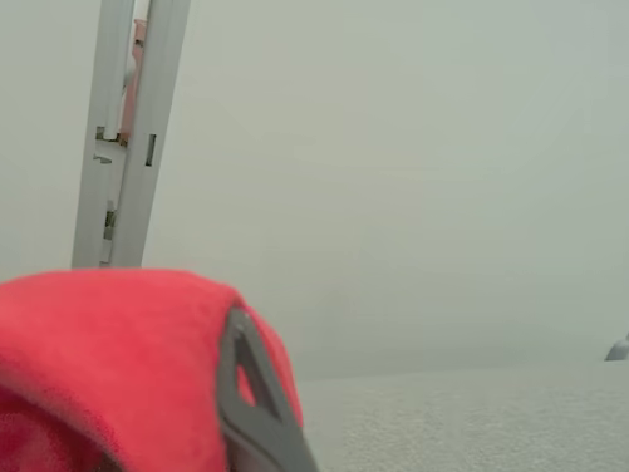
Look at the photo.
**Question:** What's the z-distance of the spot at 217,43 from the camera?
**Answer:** ~63.3 cm

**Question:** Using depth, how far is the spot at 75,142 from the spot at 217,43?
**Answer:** ~17.6 cm

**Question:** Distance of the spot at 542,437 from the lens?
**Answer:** ~54.3 cm

